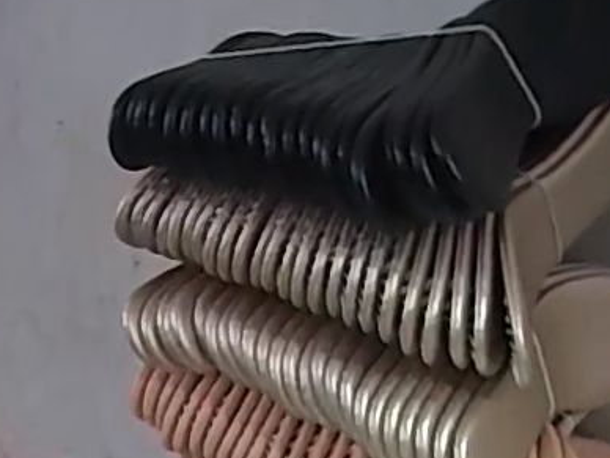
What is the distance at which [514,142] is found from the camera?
1.319 ft

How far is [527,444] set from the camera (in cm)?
43.9

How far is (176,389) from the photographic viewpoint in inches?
21.41

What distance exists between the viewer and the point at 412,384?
42.4 cm

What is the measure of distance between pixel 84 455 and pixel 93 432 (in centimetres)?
5.7

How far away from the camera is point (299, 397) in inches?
18.36

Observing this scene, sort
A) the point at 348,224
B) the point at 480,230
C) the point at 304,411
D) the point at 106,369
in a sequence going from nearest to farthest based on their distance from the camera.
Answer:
the point at 480,230 → the point at 348,224 → the point at 304,411 → the point at 106,369

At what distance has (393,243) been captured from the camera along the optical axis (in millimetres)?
403

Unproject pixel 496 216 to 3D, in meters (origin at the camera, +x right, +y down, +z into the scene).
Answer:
(0.083, -0.005, 0.381)

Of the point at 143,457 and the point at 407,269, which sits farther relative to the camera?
the point at 143,457

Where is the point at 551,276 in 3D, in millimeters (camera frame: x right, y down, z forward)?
(139, 27, 494)

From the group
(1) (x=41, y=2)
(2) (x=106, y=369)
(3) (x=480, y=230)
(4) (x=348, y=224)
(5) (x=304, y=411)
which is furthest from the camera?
(2) (x=106, y=369)

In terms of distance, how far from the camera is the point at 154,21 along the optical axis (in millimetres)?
1011

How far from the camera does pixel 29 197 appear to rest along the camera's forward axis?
1.345 metres

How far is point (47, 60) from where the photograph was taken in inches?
46.37

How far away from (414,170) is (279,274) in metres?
0.112

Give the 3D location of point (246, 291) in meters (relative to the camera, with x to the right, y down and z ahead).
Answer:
(-0.033, 0.035, 0.496)

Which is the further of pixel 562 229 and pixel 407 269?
pixel 562 229

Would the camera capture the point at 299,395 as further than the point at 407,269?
Yes

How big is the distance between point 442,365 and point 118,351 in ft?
3.153

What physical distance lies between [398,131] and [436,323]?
0.095 meters

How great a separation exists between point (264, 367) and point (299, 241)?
7.9 cm

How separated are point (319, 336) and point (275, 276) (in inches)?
1.63
